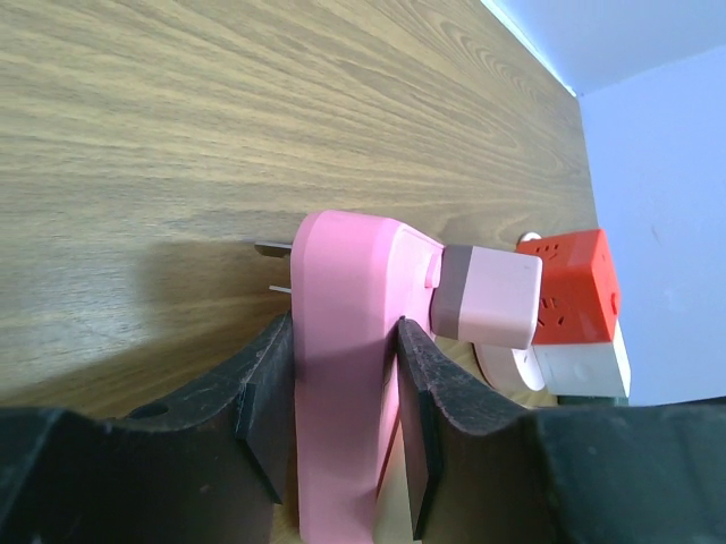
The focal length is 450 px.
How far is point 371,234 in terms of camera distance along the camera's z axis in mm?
125

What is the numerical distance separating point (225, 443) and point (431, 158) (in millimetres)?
273

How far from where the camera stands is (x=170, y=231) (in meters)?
0.153

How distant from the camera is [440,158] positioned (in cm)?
32.1

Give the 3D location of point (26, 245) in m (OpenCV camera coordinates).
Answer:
(-0.093, -0.009, 0.120)

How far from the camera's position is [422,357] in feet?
0.347

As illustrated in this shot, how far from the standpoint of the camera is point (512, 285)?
0.193 metres

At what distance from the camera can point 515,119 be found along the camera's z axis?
46.6 cm

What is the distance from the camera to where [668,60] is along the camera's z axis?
67.6 centimetres

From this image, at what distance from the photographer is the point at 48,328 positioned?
12.1 cm

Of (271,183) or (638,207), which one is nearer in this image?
(271,183)

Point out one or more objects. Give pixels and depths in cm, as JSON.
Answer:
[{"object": "pink socket adapter", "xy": [340, 261], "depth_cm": 12.4}]

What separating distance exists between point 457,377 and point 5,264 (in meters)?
0.119

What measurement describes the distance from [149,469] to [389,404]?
4.11 inches

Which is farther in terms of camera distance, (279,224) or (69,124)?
(279,224)

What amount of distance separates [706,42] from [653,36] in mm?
102

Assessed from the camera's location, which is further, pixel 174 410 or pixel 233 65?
pixel 233 65

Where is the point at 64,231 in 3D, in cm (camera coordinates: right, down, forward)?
(-8.8, -1.3, 12.7)
